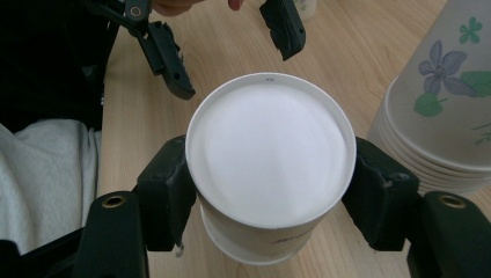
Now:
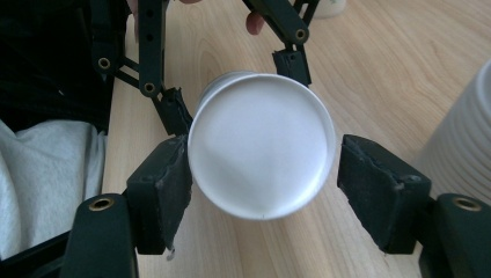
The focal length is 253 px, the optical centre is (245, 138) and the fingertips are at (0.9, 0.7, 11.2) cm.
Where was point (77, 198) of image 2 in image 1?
[76, 187]
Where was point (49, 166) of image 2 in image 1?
[48, 161]
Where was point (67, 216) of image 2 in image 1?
[69, 202]
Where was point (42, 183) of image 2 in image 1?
[44, 175]
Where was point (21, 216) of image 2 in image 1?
[29, 202]
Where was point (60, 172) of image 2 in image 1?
[59, 165]
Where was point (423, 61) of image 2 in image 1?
[376, 64]
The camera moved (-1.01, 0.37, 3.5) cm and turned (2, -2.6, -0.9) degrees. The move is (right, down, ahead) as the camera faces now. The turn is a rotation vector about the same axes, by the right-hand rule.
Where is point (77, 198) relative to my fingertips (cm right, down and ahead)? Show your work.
Same point in image 1: (76, 187)
Lens distortion: small
Without the rotation = (76, 187) rotated by (-2, 2.6, 0.9) degrees = (90, 192)
Parallax in x = 90 - 77 = 13 px
Pixels from centre = 90 - 245 = -155 px
Depth = (focal length * move right - pixels from centre * move ahead) / parallax = (253 * (-1.01) - (-155) * 3.5) / 13 = (-255.53 - (-542.5)) / 13 = 286.97 / 13 = 22.1 cm
Right of the camera: about -14.9 cm
Down from the camera: about 5.3 cm
From the fingertips = (right, down, depth) - fingertips = (-14.9, 5.3, 22.1) - (0.9, 0.7, 11.2) = (-15.8, 4.6, 10.9) cm
Between the fingers? no
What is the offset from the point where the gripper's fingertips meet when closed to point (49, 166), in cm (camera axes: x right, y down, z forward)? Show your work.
Same point in image 1: (48, 161)
Lens distortion: small
Without the rotation = (48, 161) rotated by (-2, 2.6, 0.9) degrees = (65, 166)
Parallax in x = 65 - 49 = 16 px
Pixels from centre = 65 - 245 = -180 px
Depth = (focal length * move right - pixels from centre * move ahead) / parallax = (253 * (-1.01) - (-180) * 3.5) / 16 = (-255.53 - (-630)) / 16 = 374.47 / 16 = 23.4 cm
Right of the camera: about -18.4 cm
Down from the camera: about 2.6 cm
From the fingertips = (right, down, depth) - fingertips = (-18.4, 2.6, 23.4) - (0.9, 0.7, 11.2) = (-19.3, 1.9, 12.2) cm
Between the fingers? no
